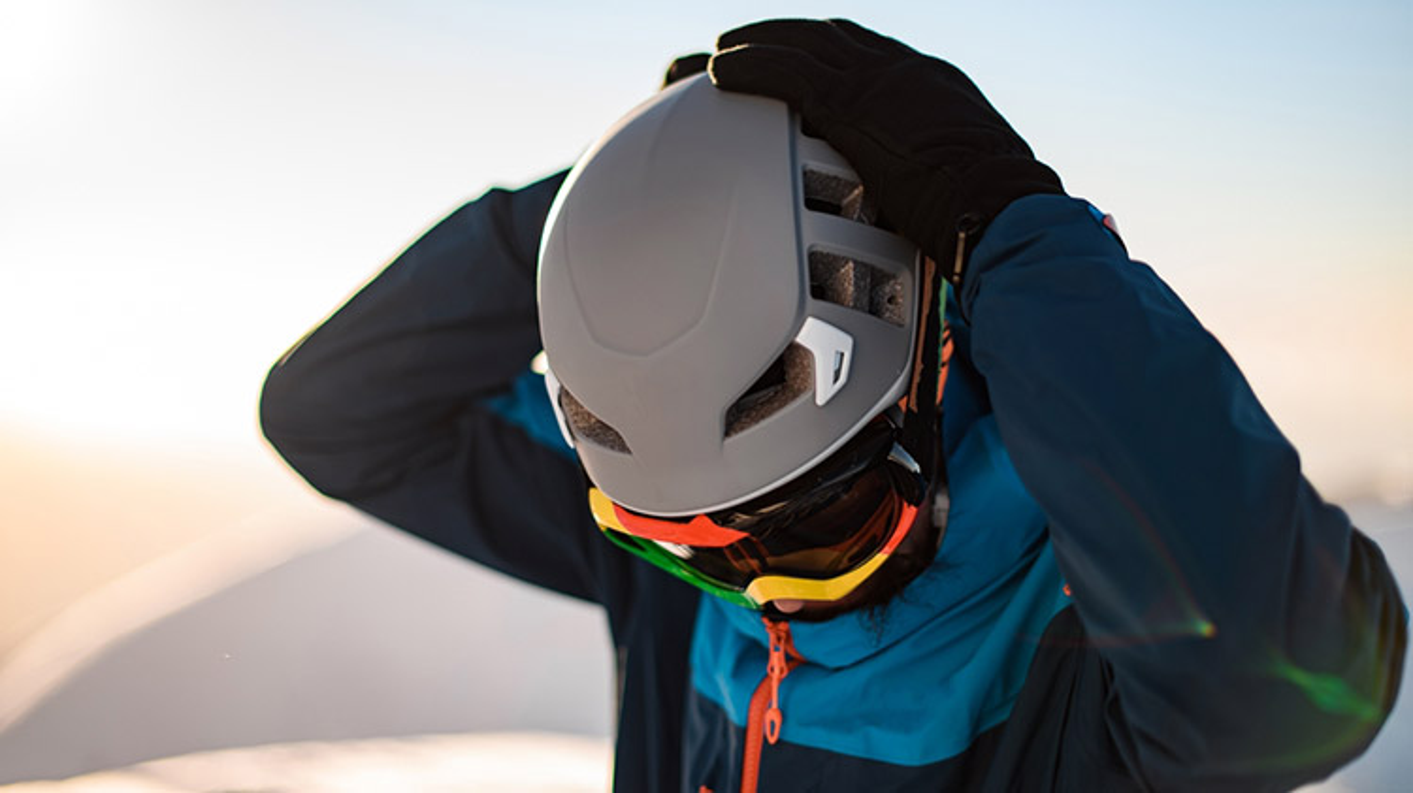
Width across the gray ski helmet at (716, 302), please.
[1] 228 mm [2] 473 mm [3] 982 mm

[1]

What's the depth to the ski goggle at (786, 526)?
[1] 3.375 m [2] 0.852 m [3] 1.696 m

[2]

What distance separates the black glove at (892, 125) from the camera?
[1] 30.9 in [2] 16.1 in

[1]

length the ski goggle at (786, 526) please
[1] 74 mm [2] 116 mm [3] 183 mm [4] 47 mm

[3]

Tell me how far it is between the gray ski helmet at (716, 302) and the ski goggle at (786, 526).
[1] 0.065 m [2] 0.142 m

[2]

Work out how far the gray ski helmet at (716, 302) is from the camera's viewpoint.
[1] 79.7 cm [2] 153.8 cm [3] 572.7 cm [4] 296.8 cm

[1]

